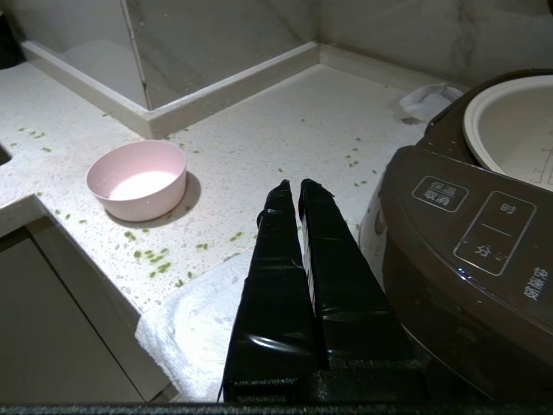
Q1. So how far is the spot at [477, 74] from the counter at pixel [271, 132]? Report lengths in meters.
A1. 0.36

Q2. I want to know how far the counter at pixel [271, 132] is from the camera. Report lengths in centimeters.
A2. 60

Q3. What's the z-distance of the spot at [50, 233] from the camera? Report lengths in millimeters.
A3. 551

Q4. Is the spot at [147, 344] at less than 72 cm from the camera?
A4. Yes

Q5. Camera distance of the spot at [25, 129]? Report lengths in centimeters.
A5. 61

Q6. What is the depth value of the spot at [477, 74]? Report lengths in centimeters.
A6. 62

